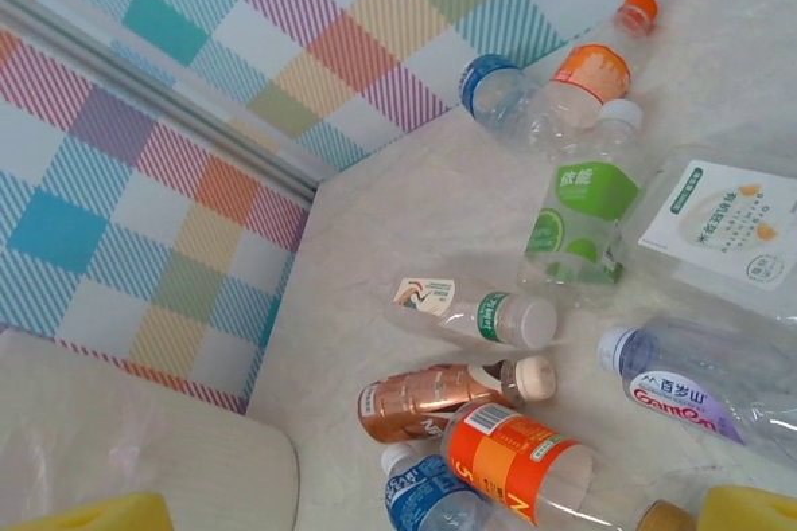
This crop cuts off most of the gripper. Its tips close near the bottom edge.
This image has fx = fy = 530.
the bottle near (528, 467) left/right of gripper = right
the bottle near (528, 467) approach-axis distance ahead of gripper (mm) = 174
